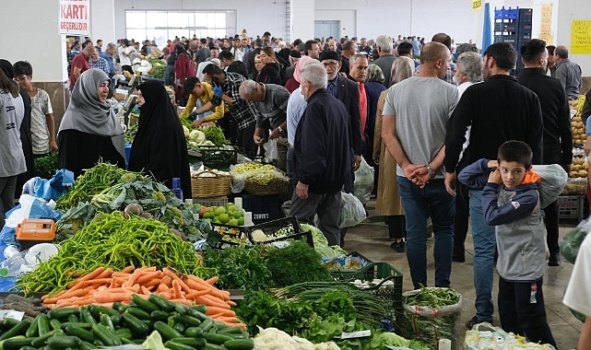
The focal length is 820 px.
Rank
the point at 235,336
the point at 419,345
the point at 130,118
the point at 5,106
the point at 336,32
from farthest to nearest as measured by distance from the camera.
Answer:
the point at 336,32 → the point at 130,118 → the point at 5,106 → the point at 419,345 → the point at 235,336

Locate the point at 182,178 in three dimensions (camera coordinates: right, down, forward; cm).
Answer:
(-95, 3, 680)

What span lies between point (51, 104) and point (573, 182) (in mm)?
6021

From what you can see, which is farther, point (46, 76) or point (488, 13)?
point (488, 13)

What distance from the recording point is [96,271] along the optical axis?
3920 millimetres

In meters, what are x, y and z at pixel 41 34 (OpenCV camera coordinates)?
(-3.14, -1.74, 10.08)

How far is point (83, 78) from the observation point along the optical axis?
23.6 ft

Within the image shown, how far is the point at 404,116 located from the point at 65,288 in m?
2.79

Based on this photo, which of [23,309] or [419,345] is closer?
[23,309]

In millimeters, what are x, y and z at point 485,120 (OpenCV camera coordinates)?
(1275, -368, 5477)

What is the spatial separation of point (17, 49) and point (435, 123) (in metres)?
6.23

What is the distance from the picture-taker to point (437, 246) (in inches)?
232

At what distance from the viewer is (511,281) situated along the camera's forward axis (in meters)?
5.00

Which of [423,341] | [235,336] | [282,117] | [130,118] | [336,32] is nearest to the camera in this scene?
[235,336]

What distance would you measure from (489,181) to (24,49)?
22.6 feet

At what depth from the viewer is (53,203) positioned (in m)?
5.80

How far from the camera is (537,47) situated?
21.8 ft

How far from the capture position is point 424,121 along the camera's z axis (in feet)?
18.8

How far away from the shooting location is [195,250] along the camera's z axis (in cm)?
465

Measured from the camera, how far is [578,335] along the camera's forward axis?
5754 millimetres

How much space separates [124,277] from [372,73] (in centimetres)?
558

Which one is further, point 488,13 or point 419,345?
point 488,13

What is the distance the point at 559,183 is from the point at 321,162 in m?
1.89
